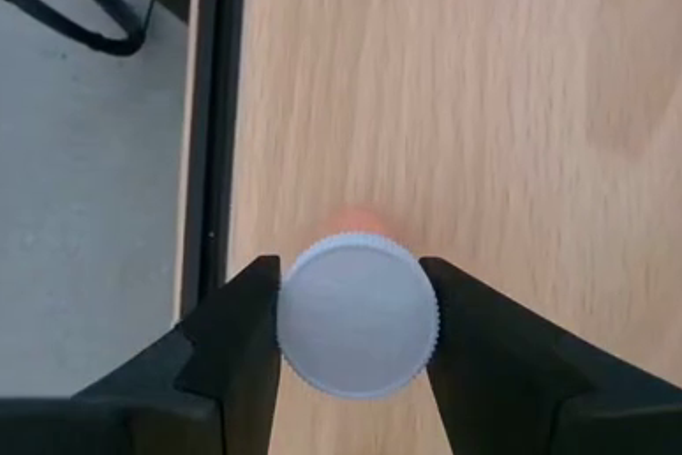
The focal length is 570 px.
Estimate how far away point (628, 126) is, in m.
0.138
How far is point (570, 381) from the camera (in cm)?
6.1
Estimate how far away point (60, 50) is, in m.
1.168
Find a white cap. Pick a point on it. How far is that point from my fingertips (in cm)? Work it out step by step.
Where the fingertips would meet: pixel (353, 290), depth ~ 11.0 cm
White cap: pixel (358, 316), depth ~ 8.9 cm
Forward = object depth - fingertip depth = 8.9 - 11.0 = -2.1 cm
Right of the fingertips ~ -0.1 cm
Down from the fingertips ~ 0.1 cm
Total distance = sqrt(forward**2 + right**2 + down**2) = sqrt((-2.1)**2 + (-0.1)**2 + 0.1**2) = 2.1 cm
